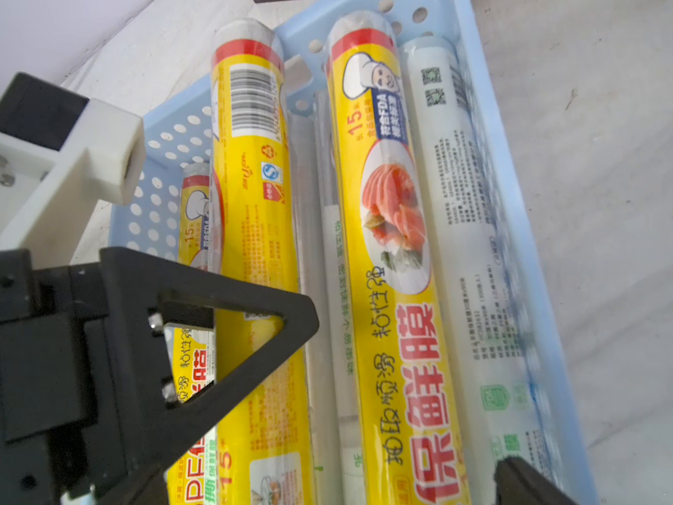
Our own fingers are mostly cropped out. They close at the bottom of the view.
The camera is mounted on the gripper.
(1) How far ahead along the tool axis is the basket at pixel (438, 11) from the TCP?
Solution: The basket lies ahead of the gripper tips, along the gripper axis, by 17.0cm.
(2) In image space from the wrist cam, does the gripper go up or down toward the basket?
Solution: Pointing the TCP at the basket means moving it in the image up.
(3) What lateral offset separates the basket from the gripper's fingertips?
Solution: The lateral offset of the basket from the gripper fingertips is 5.9cm right.
